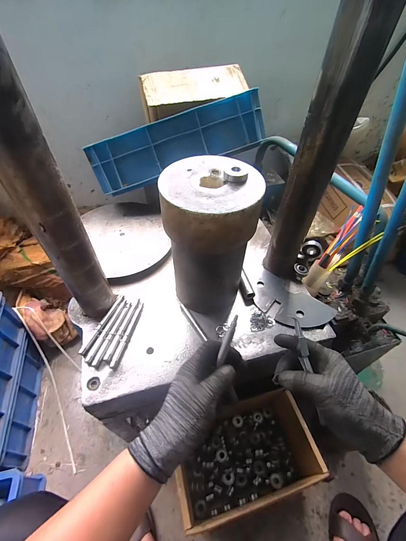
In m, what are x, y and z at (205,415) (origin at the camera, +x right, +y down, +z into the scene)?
(0.003, 0.166, 0.292)

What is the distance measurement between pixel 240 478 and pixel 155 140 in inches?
34.05

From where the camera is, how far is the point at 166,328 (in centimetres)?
49.4

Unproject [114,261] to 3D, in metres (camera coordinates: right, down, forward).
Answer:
(-0.197, -0.020, 0.568)

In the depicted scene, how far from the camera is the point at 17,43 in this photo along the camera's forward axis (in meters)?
0.61

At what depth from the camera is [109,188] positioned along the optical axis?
645 millimetres

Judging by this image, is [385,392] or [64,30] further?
[385,392]

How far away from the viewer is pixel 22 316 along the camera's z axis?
812 mm

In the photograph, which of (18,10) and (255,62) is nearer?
(18,10)

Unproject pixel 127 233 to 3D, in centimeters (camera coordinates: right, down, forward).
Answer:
(-18.8, -9.1, 63.8)

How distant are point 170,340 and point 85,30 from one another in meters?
0.80

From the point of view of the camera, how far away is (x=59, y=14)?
613 mm

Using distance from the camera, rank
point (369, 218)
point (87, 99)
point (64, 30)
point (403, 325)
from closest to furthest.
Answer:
point (369, 218)
point (64, 30)
point (87, 99)
point (403, 325)

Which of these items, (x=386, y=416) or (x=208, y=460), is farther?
(x=208, y=460)

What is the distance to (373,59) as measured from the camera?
294mm

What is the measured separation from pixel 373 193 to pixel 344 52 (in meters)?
0.29

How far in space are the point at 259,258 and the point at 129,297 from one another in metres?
0.31

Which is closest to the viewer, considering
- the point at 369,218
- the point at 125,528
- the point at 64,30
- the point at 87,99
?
the point at 125,528

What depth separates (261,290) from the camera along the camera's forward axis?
546mm

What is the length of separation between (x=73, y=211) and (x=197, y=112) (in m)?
0.42

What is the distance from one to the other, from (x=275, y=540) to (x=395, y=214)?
0.80m

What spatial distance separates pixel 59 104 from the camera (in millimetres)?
731

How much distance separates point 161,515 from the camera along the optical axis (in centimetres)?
64.7
